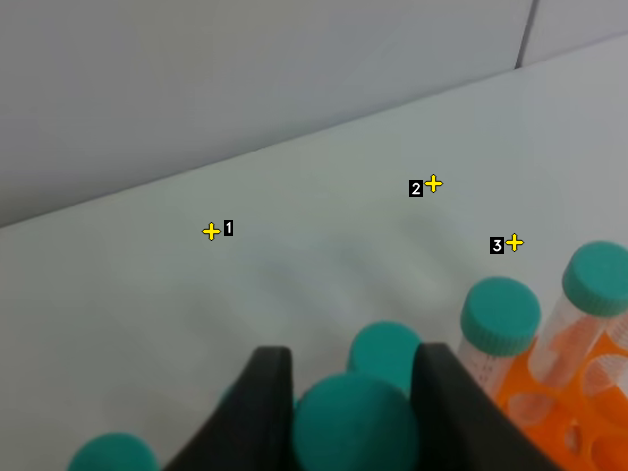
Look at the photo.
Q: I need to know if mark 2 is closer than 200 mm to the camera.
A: no
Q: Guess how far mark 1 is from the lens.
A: I'd say 294 mm.
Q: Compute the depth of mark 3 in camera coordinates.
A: Somewhere near 290 mm.
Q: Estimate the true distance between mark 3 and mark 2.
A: roughly 48 mm
